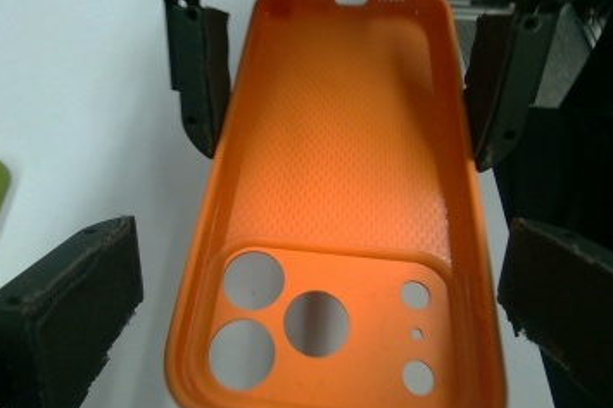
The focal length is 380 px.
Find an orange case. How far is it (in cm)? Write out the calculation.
Location: (341, 192)
Opposite edges: (204, 204), (479, 204)
Span in pixels = 479 - 204 = 275 px
Physical span ≈ 7.3 cm
Distance from the camera = focal length * physical span / span in pixels = 380 * 7.3 / 275 = 10.1 cm
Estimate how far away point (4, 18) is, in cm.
26.0
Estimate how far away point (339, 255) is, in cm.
10.2
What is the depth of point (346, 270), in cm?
10.0
